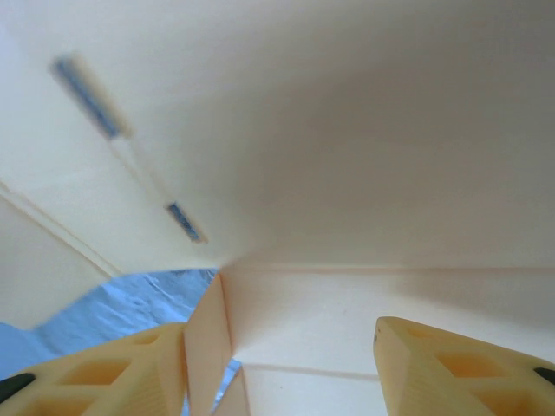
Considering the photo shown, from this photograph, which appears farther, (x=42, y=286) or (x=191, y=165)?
(x=42, y=286)

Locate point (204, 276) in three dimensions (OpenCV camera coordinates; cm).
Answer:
(-3.6, 3.3, 16.3)

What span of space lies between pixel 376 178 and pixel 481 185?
0.027 metres

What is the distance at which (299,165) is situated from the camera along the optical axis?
0.091m

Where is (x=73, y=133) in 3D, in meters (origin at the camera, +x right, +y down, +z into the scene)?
(-0.054, -0.020, 0.089)

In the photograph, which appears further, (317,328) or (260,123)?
(317,328)

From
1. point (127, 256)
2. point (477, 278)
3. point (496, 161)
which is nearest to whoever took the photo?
point (496, 161)

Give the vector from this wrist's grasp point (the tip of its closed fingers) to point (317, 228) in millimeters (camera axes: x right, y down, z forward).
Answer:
(11, -29, 12)

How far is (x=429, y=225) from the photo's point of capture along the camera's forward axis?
9.9 centimetres

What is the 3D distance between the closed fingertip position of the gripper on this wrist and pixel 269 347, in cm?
4.3

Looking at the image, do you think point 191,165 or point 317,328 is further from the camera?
point 317,328

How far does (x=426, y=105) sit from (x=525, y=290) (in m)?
0.071

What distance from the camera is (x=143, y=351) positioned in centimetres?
7.3

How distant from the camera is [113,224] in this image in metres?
0.114

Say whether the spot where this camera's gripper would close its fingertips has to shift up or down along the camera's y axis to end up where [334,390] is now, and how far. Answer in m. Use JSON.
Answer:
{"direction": "down", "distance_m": 0.036}

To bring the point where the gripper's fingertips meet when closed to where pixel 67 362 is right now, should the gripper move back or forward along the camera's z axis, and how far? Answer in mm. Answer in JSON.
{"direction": "back", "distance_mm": 24}

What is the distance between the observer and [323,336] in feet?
0.412

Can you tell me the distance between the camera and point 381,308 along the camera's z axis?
0.117 meters

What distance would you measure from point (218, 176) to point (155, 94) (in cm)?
2.7

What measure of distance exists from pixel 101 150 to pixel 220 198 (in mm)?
35

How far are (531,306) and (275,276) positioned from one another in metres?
0.082

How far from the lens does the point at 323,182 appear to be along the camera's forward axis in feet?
0.307

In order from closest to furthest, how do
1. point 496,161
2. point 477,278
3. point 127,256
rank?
point 496,161 → point 477,278 → point 127,256

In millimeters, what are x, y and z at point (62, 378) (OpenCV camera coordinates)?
(-41, 32, 64)

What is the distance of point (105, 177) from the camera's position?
99 mm

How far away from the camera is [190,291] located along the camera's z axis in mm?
169
